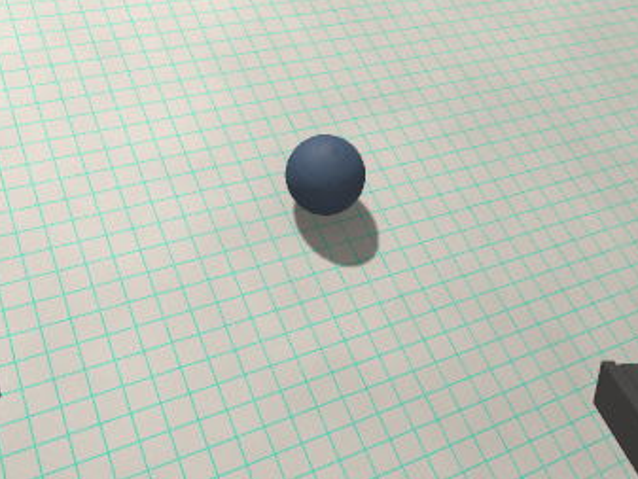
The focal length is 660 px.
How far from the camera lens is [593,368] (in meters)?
0.219

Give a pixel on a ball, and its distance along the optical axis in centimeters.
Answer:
[324,175], 21.1 centimeters

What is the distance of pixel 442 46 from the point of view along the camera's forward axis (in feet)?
0.956

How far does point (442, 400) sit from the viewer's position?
0.203 meters

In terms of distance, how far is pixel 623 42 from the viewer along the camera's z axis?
0.317 metres

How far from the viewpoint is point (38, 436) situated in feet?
0.585

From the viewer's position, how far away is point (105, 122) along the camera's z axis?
0.779ft

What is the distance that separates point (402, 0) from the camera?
0.303m

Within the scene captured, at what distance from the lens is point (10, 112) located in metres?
0.233
